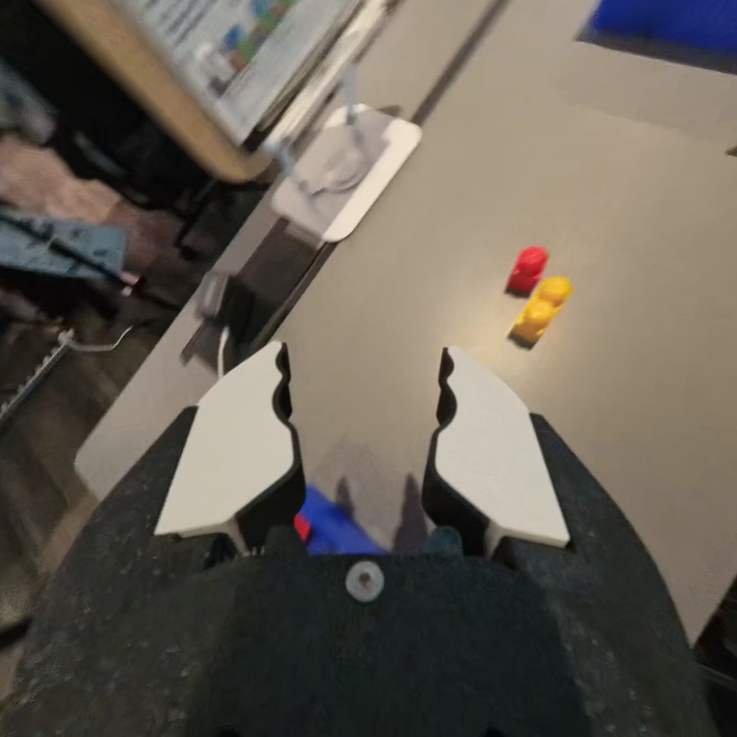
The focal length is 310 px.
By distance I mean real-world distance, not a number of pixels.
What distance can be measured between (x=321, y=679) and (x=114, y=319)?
203.7cm

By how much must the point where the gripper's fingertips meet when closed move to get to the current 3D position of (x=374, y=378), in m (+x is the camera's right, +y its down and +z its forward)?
(0.009, 0.024, 0.278)

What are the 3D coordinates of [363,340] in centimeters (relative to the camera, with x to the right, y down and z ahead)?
(-0.7, -3.9, 43.7)

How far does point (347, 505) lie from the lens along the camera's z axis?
15.52 inches

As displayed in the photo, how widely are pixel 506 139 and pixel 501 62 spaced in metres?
0.14

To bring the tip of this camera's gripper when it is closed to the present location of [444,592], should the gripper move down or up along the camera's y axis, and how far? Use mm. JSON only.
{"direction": "down", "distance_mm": 45}

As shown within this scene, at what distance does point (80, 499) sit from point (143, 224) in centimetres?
139.3

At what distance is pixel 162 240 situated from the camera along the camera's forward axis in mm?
1588

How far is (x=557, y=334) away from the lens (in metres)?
0.38

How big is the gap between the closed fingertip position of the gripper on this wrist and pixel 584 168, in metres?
0.47

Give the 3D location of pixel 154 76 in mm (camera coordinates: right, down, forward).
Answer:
(-176, -240, 254)

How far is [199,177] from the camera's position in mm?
1100

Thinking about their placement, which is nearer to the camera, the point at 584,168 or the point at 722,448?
the point at 722,448

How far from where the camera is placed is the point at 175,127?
0.925 ft

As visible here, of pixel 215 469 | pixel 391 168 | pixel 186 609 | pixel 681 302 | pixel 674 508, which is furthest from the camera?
pixel 391 168

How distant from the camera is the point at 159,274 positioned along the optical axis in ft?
5.05

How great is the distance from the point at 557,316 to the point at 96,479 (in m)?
0.72

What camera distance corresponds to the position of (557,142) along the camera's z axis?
0.43 meters

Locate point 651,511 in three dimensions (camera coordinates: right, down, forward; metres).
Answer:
(0.293, 0.149, 0.320)

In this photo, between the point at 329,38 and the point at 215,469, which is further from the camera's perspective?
the point at 329,38

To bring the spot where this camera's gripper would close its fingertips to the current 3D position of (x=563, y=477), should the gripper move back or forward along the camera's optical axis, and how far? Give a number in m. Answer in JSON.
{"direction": "back", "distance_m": 0.072}

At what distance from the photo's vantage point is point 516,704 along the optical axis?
1.52 inches

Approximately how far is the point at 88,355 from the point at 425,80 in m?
1.92

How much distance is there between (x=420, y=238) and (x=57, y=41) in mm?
956

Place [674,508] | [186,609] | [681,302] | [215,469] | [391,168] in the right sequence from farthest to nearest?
[391,168]
[681,302]
[674,508]
[215,469]
[186,609]

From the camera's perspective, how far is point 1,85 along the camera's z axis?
0.72m

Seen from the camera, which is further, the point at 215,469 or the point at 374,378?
the point at 374,378
